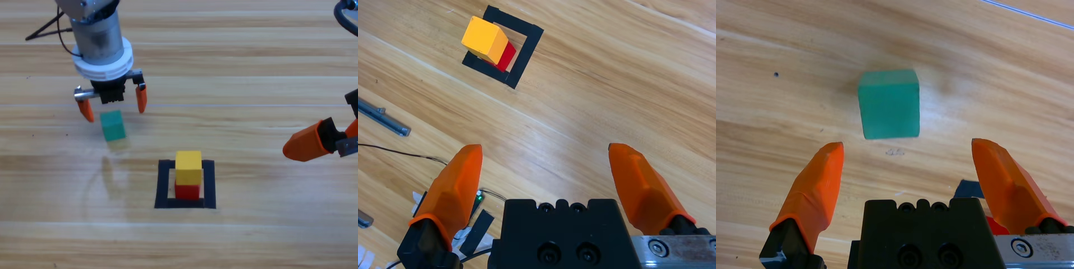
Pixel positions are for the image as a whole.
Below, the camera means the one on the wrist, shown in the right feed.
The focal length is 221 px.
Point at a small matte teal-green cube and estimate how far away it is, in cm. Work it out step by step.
Pixel: (889, 103)
Edges: (859, 106), (919, 103)
Size in pixels = √((919 - 859)² + (106 - 103)²) = 60 px
True size ≈ 4.0 cm
Distance = focal length × true size / size in pixels = 221 × 4.0 / 60 = 14.7 cm
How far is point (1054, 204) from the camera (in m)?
0.251
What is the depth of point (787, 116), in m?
0.195
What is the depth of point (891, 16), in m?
0.157
